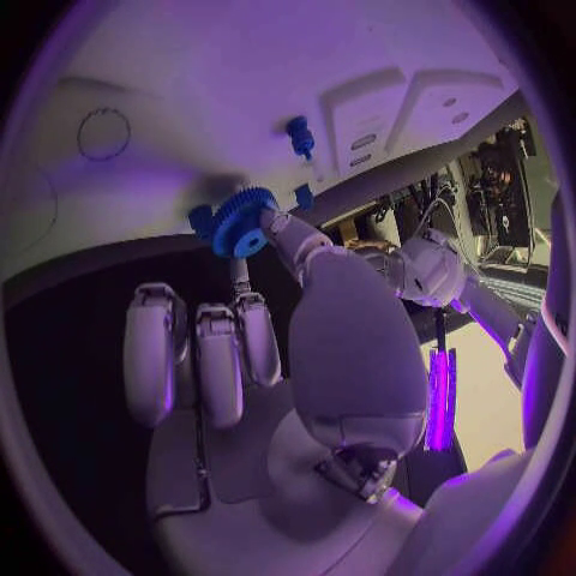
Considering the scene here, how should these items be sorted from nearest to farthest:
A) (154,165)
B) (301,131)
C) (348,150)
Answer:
1. (154,165)
2. (301,131)
3. (348,150)

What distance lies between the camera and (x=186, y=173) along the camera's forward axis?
0.083 metres

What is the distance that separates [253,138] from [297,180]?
93 mm

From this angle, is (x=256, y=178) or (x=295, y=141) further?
(x=256, y=178)

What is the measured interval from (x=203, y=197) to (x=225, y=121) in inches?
2.65

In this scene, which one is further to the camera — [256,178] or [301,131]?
[256,178]

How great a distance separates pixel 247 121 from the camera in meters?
0.071

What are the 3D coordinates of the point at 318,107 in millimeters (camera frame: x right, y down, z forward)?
(22, -89, 75)

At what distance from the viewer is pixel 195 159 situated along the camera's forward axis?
0.077 m

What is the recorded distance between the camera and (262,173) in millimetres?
129

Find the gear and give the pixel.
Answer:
(245,221)

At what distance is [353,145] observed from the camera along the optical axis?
116 millimetres

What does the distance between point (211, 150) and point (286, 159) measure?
0.067 meters

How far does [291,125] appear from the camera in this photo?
0.085 m

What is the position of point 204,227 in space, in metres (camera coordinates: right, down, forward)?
(-0.070, -0.043, 0.131)

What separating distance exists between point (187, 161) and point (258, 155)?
5.1 centimetres

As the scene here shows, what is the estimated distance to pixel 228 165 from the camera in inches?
3.88

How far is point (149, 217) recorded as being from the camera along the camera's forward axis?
3.84 inches
